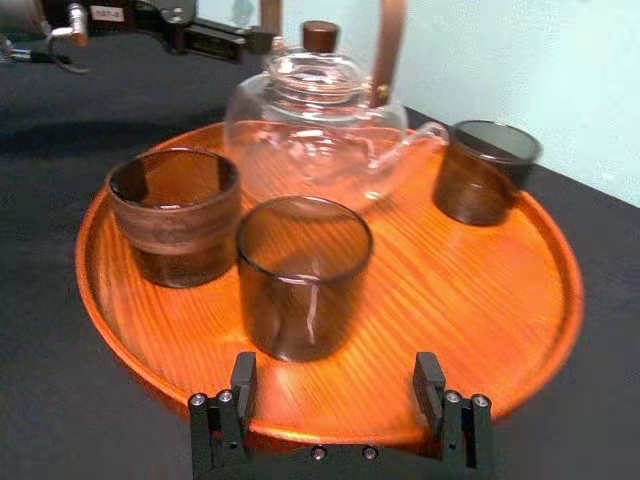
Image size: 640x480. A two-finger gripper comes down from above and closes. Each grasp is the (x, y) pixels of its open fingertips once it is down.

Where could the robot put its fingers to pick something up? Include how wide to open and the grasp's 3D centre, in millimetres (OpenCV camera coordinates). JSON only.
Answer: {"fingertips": [[217, 270], [384, 283]], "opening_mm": 87, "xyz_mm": [-11, 16, 205]}

